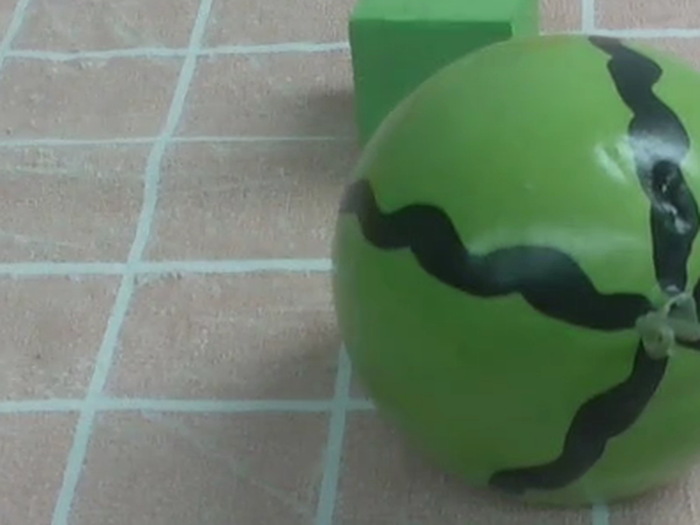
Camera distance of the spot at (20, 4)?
~424 millimetres.

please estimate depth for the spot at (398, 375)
~255 millimetres.

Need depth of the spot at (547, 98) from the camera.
~241 millimetres.

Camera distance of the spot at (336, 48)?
~395 millimetres.

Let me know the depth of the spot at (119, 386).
~316 millimetres.

